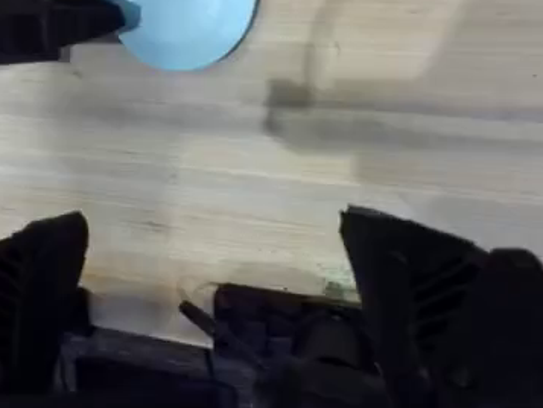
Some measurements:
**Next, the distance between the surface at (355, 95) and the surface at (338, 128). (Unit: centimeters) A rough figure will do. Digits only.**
3

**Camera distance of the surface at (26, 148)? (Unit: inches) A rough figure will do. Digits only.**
18

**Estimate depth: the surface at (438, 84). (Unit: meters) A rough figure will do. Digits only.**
0.38

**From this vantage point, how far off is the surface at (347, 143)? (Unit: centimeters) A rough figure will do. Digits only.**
41

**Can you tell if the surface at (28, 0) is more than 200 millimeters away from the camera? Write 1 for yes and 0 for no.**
1

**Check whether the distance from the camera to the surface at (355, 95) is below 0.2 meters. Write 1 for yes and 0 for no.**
0

